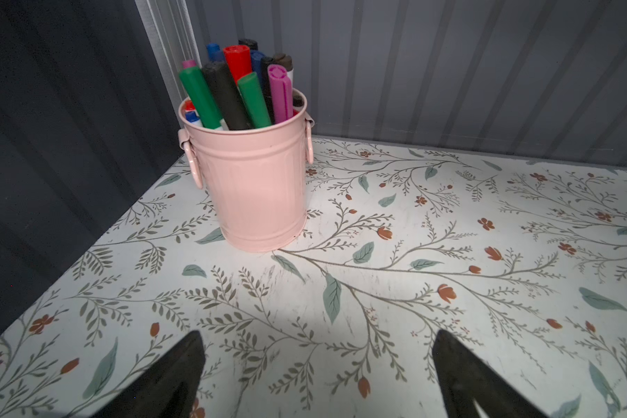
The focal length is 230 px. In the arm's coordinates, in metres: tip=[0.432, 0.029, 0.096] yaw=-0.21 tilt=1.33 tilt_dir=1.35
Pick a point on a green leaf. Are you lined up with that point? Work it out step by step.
Green leaf: pixel (107, 364)
Where the gripper would land, going straight down: (313, 398)
Offset right in the image ≈ -0.142 m
Offset up in the image ≈ 0.018 m
Image right, in the arm's axes = (cos(yaw), sin(yaw)) = (cos(-0.21), sin(-0.21)) = (0.978, -0.208)
Image up, in the arm's axes = (-sin(yaw), cos(yaw)) = (0.208, 0.978)
Move = offset right * image right + offset up * image up = -0.142 * (0.978, -0.208) + 0.018 * (0.208, 0.978) = (-0.135, 0.047) m
New position = tip + move = (0.432, 0.029) + (-0.135, 0.047) = (0.297, 0.076) m
Length of the move = sqrt((-0.135)^2 + 0.047^2) = 0.143 m
Lined up (within 0.02 m)? 0.143 >= 0.02, so no
